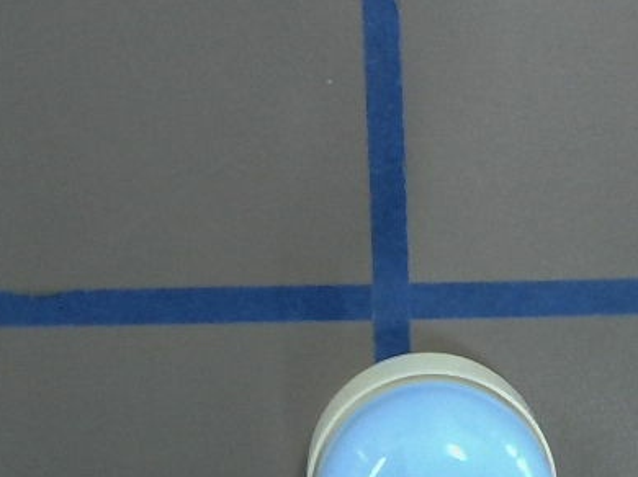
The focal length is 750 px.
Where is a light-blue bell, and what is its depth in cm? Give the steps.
Position in the image: (432, 456)
Endpoints: (311, 442), (547, 442)
Size in pixels = 547 - 311 = 236 px
Actual size: about 5.9 cm
Distance from the camera = focal length * actual size / size in pixels = 750 * 5.9 / 236 = 18.8 cm
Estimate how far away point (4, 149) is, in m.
0.20
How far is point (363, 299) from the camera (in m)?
0.21
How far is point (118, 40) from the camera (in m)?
0.20
